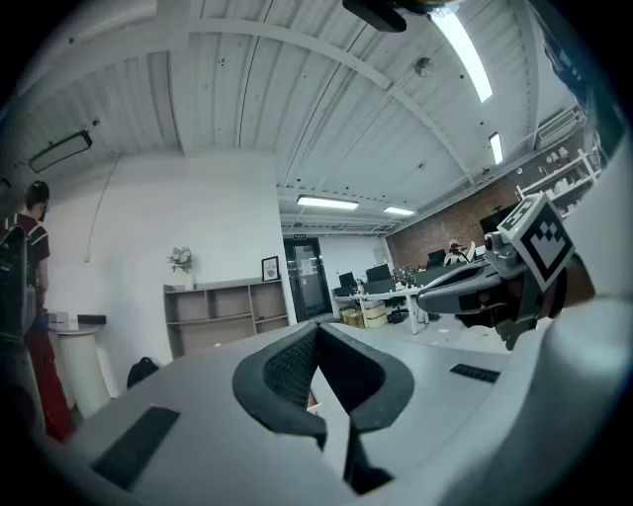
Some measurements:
Query: From the camera's point of view, how much farther is the surface at column 333, row 315 than the surface at column 187, row 241?
Result: My estimate is 3.26 m.
Query: From the camera's point of view, how much farther is the surface at column 430, row 262 than the surface at column 212, row 307?
Result: My estimate is 2.96 m.
Query: From the camera's point of view, how much farther is the surface at column 346, row 214 than the surface at column 371, row 285?
Result: My estimate is 1.06 m.
Query: The surface at column 423, row 224 is how far from the camera?
Result: About 4.68 m.
